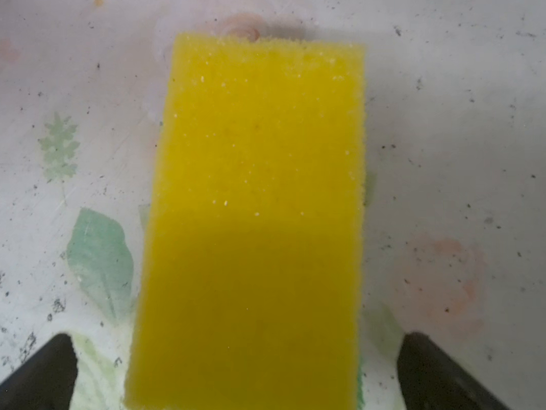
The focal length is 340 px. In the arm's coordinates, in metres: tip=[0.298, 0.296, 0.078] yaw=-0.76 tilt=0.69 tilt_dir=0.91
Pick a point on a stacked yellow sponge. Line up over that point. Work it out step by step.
Stacked yellow sponge: pixel (261, 204)
Spot straight below the gripper: (234, 348)
Gap right in the picture ≈ 0.009 m
Gap up in the picture ≈ 0.039 m
Picture right, in the arm's axes = (cos(yaw), sin(yaw)) = (cos(-0.76), sin(-0.76)) = (0.725, -0.689)
Picture up, in the arm's axes = (-sin(yaw), cos(yaw)) = (0.689, 0.725)
Move = gap right * picture right + gap up * picture up = 0.009 * (0.725, -0.689) + 0.039 * (0.689, 0.725) = (0.033, 0.022) m
Target = tip + move = (0.298, 0.296) + (0.033, 0.022) = (0.331, 0.318) m
Length of the move = sqrt(0.033^2 + 0.022^2) = 0.040 m
Lined up already (within 0.02 m)? 0.040 >= 0.02, so no
